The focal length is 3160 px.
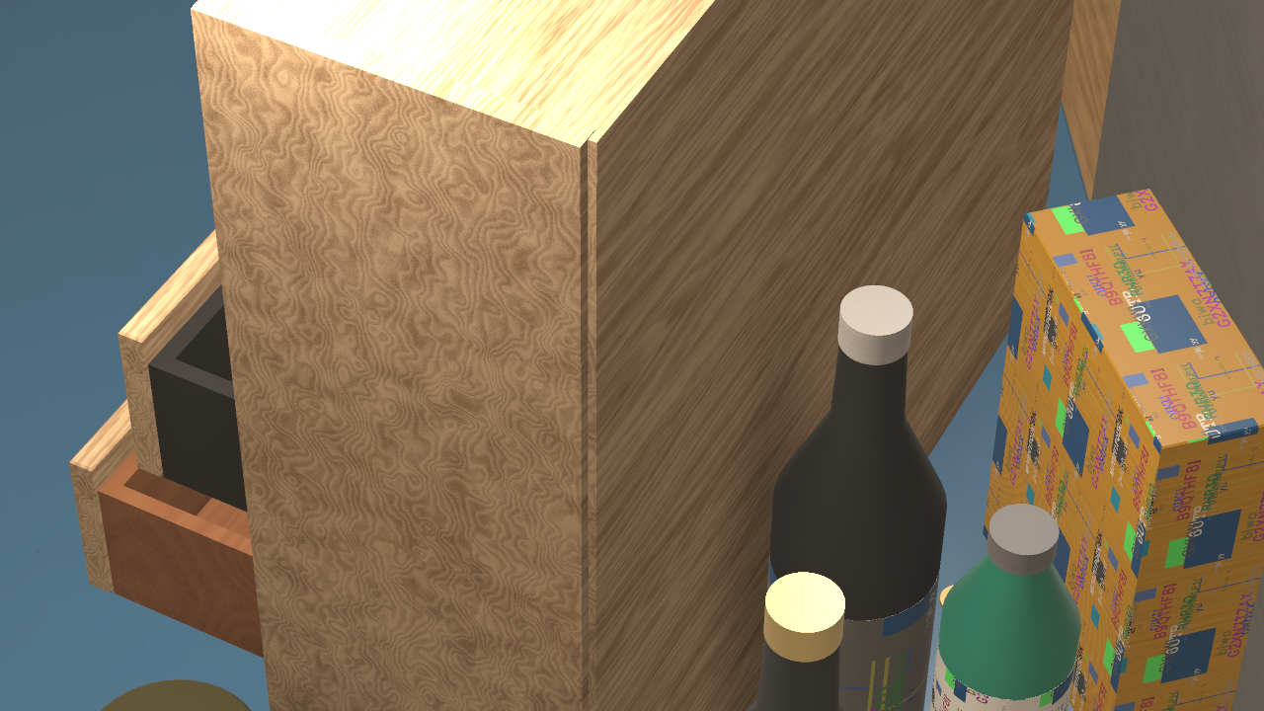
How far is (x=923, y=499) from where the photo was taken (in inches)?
53.36

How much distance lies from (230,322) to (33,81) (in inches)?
26.72

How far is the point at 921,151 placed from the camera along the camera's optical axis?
1.445 m

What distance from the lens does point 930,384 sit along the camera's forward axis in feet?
5.274

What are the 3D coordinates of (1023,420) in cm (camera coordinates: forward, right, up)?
(152.0, 18.8, -3.1)

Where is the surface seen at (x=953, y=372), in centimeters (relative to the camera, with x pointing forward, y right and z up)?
(164.2, 16.7, -0.9)

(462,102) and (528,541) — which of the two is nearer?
(462,102)

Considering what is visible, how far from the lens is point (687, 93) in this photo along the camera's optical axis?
1142mm

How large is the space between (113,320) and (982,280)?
0.473m

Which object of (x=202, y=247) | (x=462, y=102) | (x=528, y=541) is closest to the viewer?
(x=462, y=102)

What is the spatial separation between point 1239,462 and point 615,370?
34.2cm

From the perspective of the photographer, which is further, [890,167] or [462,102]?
[890,167]

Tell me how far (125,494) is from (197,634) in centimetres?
18.9

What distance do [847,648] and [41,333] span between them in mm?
546

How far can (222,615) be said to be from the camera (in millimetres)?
1409

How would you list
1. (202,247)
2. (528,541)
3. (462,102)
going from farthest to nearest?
(202,247)
(528,541)
(462,102)

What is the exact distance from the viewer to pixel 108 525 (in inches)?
55.41

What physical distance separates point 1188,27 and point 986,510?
0.935 metres

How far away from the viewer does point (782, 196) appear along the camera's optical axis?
1282 mm

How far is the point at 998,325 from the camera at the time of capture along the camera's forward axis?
169.7 cm

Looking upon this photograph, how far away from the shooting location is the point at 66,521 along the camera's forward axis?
161.7cm

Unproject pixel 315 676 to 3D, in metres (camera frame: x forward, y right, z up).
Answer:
(1.369, -0.137, -0.139)
